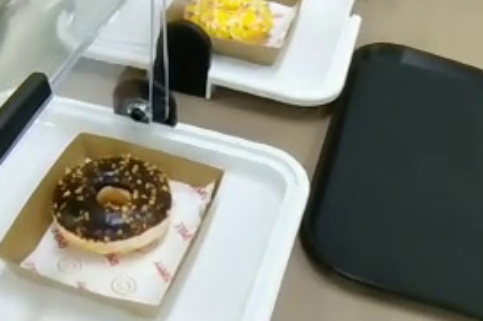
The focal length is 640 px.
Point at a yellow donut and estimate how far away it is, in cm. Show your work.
Position in the image: (229, 15)
Edges: (187, 9), (272, 20)
Size in pixels = sqrt((272 - 187)**2 + (20 - 9)**2) = 86 px
True size ~ 9.2 cm
Distance from the camera = focal length * true size / size in pixels = 640 * 9.2 / 86 = 68.5 cm
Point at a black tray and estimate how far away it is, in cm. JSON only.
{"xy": [451, 203], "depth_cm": 55.8}
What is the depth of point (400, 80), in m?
0.67
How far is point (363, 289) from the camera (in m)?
0.49
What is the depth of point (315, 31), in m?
0.71
